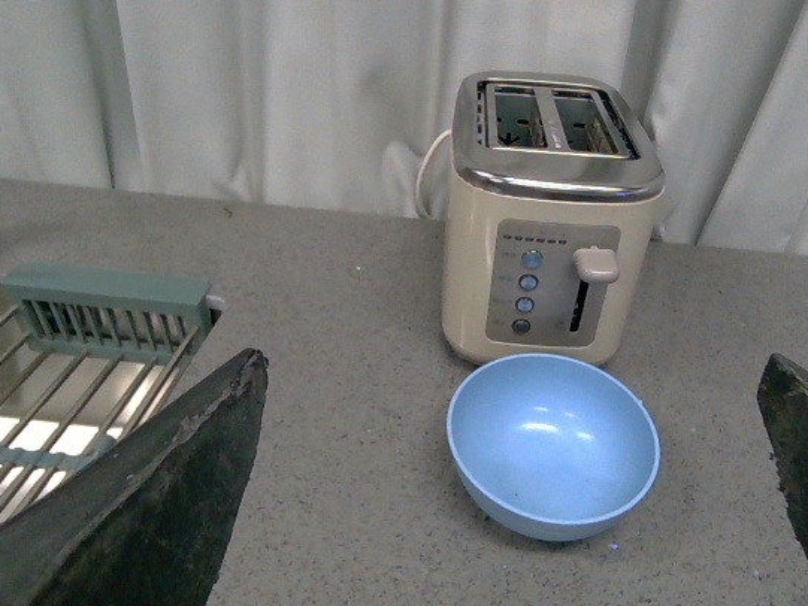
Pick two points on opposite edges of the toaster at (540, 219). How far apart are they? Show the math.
Real size: about 14.5 cm
Edges: (446, 214), (652, 227)
Apparent size = sqrt((652 - 446)^2 + (227 - 214)^2) = 206 px
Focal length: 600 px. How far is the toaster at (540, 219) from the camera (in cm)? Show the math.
Depth = focal length * real size / apparent size = 600 * 14.5 / 206 = 42.2 cm
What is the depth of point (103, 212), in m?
0.67
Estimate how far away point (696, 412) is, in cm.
47.0
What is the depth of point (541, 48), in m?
0.57
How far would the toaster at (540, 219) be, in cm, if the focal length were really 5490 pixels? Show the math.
Depth = focal length * real size / apparent size = 5490 * 14.5 / 206 = 386.4 cm
